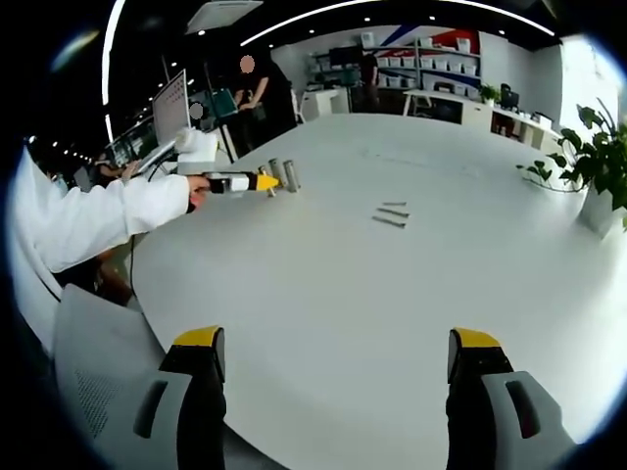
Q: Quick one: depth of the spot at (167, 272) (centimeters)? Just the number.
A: 29.9
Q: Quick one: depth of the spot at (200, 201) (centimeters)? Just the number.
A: 29.6
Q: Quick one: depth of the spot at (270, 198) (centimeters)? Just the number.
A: 41.1
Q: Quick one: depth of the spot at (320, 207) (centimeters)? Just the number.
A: 35.9
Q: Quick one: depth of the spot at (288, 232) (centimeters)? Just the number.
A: 32.3
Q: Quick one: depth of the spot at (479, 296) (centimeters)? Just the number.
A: 19.1
